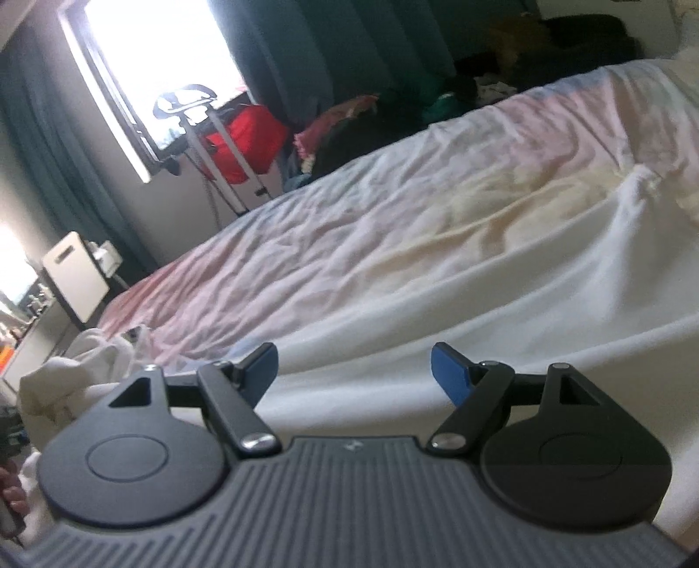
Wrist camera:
the bed sheet seen at (349, 209) distance from viewpoint = 44 cm
the spot at (502, 16) distance from lens = 111 cm
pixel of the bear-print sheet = not in frame
